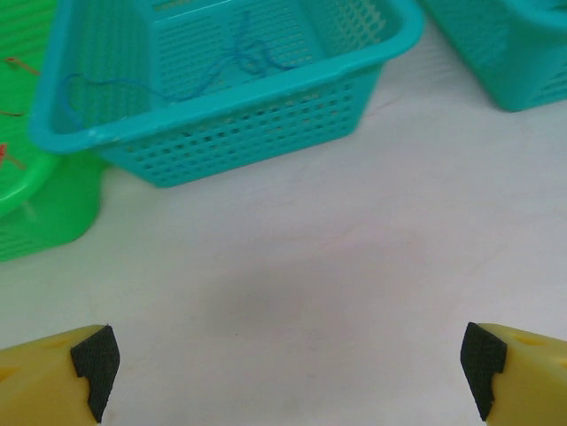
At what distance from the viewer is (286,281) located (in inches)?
9.93

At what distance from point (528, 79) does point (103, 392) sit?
0.31m

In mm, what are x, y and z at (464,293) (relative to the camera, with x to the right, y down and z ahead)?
(118, 53, 226)

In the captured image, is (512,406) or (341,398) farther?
(341,398)

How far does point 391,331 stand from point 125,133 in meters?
0.20

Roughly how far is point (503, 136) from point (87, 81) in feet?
1.12

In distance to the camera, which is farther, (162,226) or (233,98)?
(162,226)

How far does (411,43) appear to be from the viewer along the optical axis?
205 millimetres

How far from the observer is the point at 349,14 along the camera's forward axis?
29.2 centimetres

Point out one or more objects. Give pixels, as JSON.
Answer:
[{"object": "blue cable", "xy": [239, 62]}]

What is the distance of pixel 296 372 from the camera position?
220mm

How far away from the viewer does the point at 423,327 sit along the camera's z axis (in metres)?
0.22

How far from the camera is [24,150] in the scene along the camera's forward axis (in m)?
0.38

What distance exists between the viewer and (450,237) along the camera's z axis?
247mm

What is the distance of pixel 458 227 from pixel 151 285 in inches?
9.20

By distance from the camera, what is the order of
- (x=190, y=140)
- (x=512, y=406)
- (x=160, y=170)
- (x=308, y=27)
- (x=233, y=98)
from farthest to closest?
(x=308, y=27) > (x=160, y=170) > (x=190, y=140) > (x=233, y=98) > (x=512, y=406)

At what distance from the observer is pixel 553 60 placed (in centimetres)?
22.5

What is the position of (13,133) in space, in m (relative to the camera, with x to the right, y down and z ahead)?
(-0.311, -0.091, 0.396)
